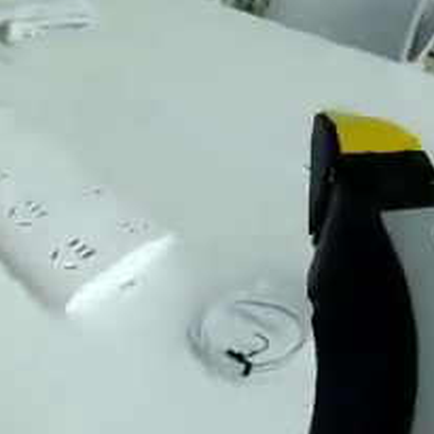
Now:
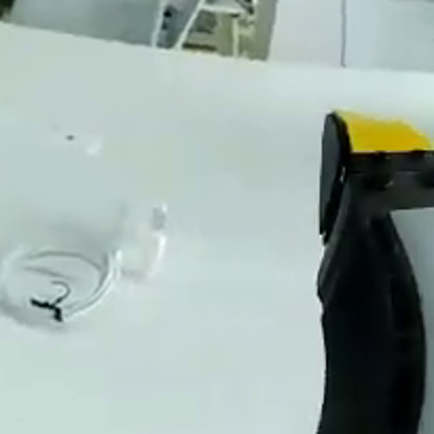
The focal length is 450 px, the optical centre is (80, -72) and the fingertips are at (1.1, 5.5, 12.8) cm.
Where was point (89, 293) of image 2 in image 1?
[286, 352]
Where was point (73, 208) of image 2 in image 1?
[295, 252]
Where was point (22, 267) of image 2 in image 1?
[230, 313]
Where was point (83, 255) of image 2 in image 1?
[290, 309]
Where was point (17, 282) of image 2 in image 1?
[221, 329]
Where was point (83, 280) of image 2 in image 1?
[284, 337]
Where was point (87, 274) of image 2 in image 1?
[290, 330]
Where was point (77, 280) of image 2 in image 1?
[278, 336]
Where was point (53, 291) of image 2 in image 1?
[252, 343]
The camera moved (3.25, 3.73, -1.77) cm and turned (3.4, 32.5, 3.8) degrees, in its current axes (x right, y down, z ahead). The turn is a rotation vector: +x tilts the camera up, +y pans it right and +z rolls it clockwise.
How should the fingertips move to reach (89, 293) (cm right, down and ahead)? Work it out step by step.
Match in image 1: (286, 352)
Lens distortion: too large to triangulate
Depth by eye ≈ 19.3 cm
Right of the camera ≈ 0.5 cm
Down from the camera ≈ 20.8 cm
Offset = (right, down, depth) - fingertips = (0.5, 20.8, 19.3) - (1.1, 5.5, 12.8) = (-0.6, 15.3, 6.5) cm
If I closed now, would that point be between the fingertips? no
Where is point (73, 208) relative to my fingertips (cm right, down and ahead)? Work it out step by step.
Match in image 1: (295, 252)
Lens distortion: too large to triangulate
Depth by eye ≈ 31.2 cm
Right of the camera ≈ -0.6 cm
Down from the camera ≈ 22.7 cm
Offset = (right, down, depth) - fingertips = (-0.6, 22.7, 31.2) - (1.1, 5.5, 12.8) = (-1.7, 17.2, 18.4) cm
If I closed now, would that point be between the fingertips? no
